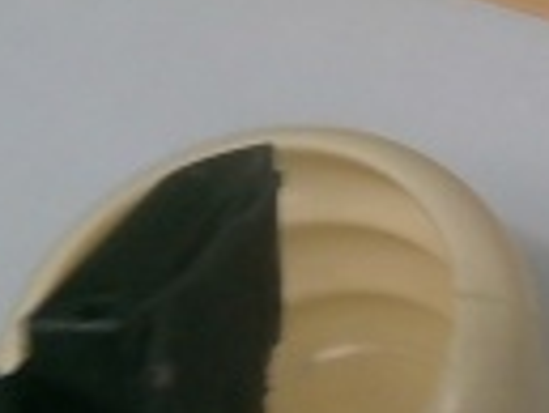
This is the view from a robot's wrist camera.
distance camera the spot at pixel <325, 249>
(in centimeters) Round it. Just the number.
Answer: 21
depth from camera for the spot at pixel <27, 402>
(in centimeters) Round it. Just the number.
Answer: 7
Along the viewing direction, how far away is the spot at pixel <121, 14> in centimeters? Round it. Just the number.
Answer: 39
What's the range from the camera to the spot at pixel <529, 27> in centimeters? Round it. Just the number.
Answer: 32
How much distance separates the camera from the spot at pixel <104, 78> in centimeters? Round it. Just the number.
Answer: 37
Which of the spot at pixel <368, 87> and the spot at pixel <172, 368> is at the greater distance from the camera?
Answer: spot at pixel <368, 87>
